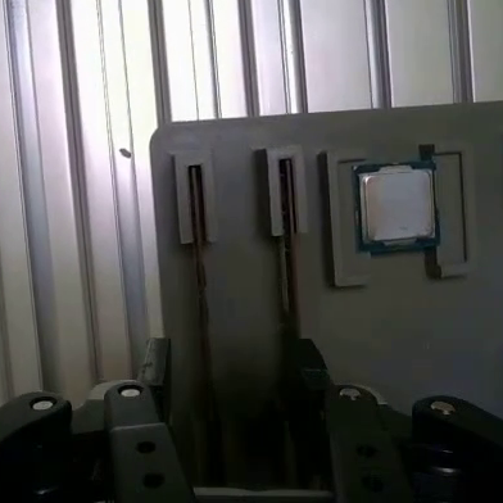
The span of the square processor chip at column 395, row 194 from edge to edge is 1.3 in.
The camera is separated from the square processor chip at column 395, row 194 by 8.4 in.
